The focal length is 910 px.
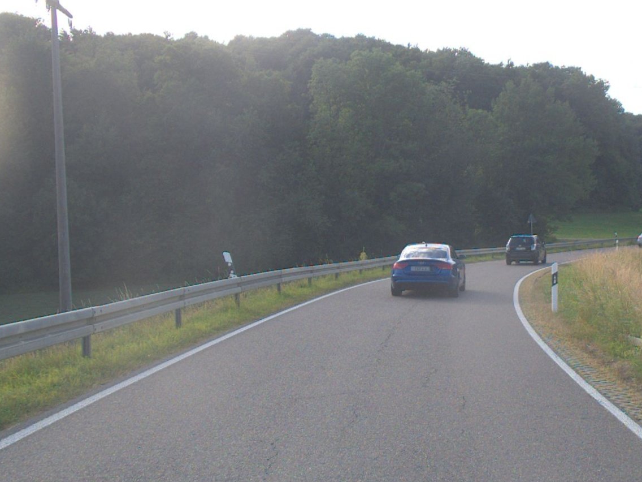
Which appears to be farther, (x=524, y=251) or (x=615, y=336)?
(x=524, y=251)

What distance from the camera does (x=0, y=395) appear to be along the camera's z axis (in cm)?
882

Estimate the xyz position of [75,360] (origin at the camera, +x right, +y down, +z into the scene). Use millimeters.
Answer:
(-2875, 1334, 10992)

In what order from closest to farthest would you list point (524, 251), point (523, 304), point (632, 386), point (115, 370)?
point (632, 386) < point (115, 370) < point (523, 304) < point (524, 251)

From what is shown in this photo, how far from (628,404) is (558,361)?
10.3ft

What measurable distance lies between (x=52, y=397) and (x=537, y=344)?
7.45 meters

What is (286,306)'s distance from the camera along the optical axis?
20.4m

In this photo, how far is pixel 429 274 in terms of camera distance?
75.5ft

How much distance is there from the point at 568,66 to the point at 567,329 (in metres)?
27.8

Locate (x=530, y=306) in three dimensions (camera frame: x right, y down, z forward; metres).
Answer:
(4.81, 1.44, 20.64)

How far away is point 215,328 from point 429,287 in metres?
8.91

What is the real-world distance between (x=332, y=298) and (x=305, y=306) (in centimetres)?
260

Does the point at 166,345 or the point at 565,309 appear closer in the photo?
the point at 166,345

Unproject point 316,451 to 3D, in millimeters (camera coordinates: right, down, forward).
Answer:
(-33, 1475, 6757)

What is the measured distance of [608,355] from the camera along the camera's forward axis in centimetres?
1217

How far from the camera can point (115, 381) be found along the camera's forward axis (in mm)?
10152

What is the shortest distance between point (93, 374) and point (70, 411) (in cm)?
191

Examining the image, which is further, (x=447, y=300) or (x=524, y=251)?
(x=524, y=251)

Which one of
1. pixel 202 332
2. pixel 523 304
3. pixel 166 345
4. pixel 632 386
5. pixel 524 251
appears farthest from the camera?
pixel 524 251

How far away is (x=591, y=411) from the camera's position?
832cm

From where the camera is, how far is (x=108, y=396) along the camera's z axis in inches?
355

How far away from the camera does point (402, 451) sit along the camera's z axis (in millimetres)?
6818

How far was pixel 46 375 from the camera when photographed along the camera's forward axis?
9.93m
